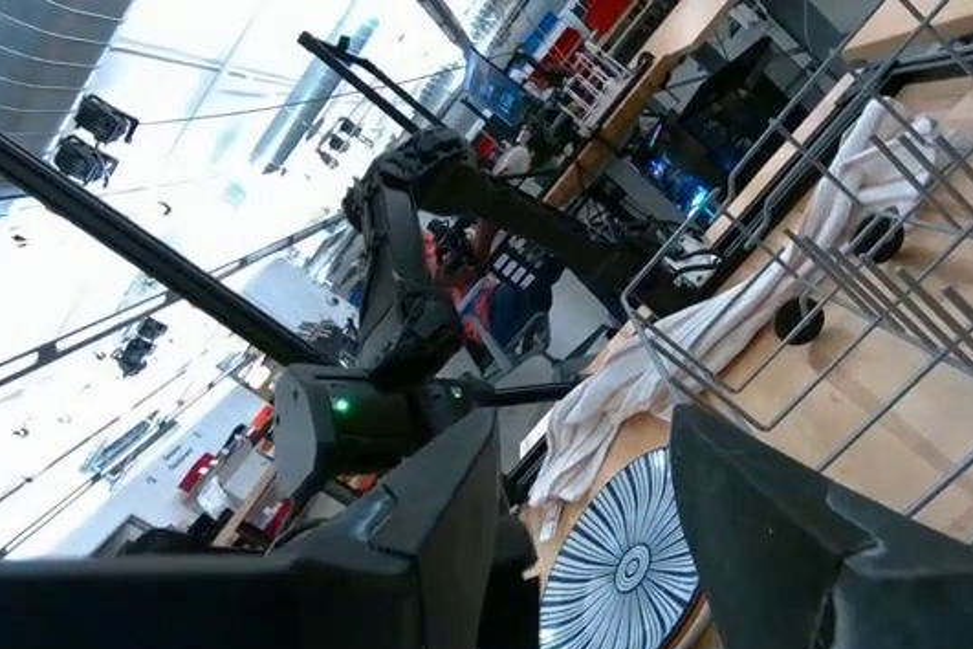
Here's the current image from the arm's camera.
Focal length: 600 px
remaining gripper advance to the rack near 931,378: 25.5 centimeters
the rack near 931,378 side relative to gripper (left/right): Right
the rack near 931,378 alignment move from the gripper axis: 24.5 centimeters right; 10.9 centimeters down
